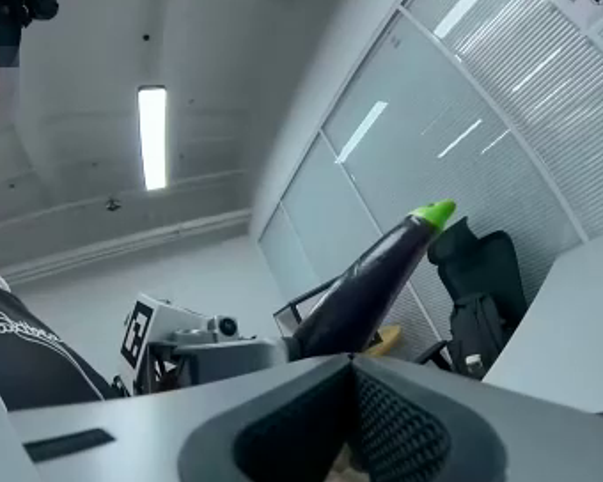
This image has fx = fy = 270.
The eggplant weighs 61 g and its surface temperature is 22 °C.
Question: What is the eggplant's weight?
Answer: The eggplant weighs 61 g.

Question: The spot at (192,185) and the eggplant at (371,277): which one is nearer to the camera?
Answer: the eggplant at (371,277)

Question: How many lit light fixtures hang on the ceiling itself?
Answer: There is one lit light fixture on the ceiling.

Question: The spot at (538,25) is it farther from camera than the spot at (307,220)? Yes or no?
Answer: no

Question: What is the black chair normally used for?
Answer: Sitting on

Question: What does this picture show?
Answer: A tilted view of a room with a purple eggplant with a green tip above the gripper, a robotic device with a black-and-white marker, a black chair, and glass panels with blinds.

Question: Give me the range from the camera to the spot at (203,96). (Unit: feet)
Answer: 9.2 feet

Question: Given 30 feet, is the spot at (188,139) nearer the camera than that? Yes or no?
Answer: yes

